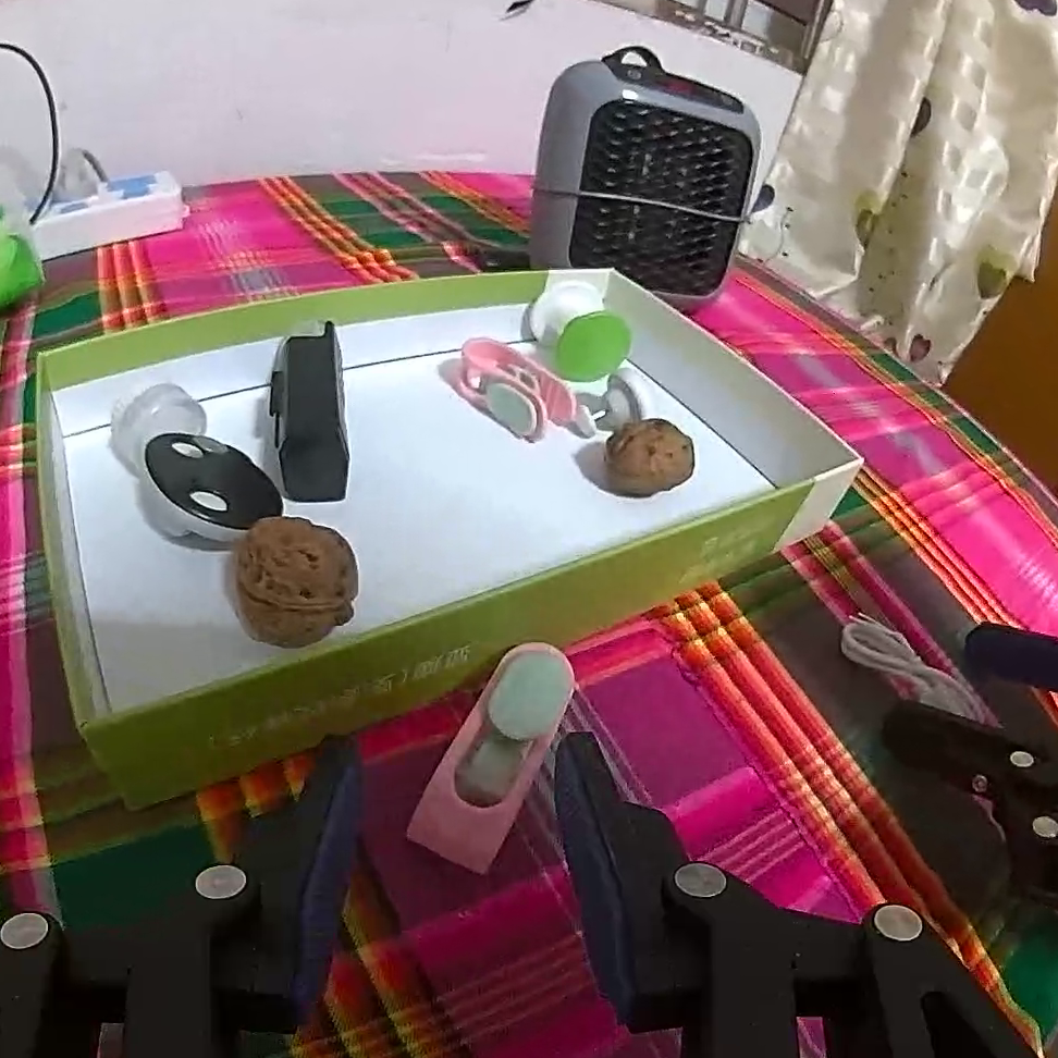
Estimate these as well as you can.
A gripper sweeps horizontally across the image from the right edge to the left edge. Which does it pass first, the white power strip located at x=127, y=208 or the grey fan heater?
the grey fan heater
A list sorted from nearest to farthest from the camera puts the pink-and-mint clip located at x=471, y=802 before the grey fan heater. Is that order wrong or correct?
correct
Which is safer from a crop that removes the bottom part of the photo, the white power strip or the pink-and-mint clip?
the white power strip
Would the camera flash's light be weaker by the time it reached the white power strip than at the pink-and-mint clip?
yes
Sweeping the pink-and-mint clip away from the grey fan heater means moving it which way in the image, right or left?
left
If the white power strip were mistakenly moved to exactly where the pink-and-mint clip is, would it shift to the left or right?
right
